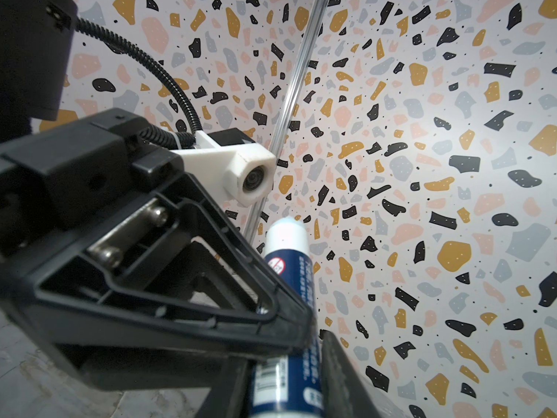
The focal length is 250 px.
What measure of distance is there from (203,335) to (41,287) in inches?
1.72

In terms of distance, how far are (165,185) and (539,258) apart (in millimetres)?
625

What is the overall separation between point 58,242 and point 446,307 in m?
0.641

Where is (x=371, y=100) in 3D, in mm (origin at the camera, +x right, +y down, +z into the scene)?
(262, -285, 679)

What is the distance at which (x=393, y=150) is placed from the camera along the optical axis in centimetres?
62.6

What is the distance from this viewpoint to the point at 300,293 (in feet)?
0.329

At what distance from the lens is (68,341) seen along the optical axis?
0.074 m

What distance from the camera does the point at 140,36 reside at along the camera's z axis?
542mm

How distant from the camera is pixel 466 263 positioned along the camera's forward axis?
50.5 cm

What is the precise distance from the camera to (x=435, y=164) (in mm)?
562

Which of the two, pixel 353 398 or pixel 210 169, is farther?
pixel 210 169

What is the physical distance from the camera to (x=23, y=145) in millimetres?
77

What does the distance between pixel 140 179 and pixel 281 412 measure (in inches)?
3.49

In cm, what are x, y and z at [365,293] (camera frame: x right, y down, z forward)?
(22.5, 20.1, 63.2)

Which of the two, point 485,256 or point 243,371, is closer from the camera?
point 243,371

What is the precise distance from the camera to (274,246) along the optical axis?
0.119 meters

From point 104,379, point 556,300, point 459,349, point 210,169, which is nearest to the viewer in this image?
point 104,379

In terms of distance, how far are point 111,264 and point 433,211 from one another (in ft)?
2.051

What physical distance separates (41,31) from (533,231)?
2.225ft

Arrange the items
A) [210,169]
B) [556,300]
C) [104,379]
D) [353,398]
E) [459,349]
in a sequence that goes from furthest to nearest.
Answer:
[459,349], [556,300], [210,169], [104,379], [353,398]

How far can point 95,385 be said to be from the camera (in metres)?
0.095

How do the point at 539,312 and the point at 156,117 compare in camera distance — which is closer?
the point at 539,312

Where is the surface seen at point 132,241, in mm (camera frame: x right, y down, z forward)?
(-52, 11, 91)
